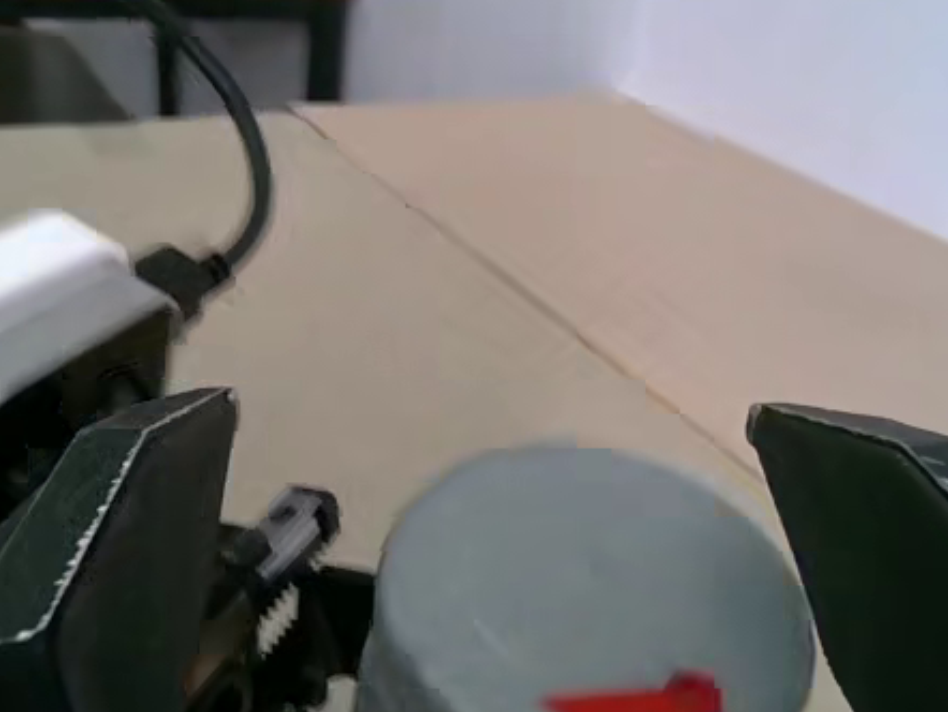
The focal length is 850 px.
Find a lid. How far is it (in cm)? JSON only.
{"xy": [582, 627], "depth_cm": 9.1}
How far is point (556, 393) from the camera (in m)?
0.417
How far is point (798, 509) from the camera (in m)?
0.094
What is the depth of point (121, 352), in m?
0.132
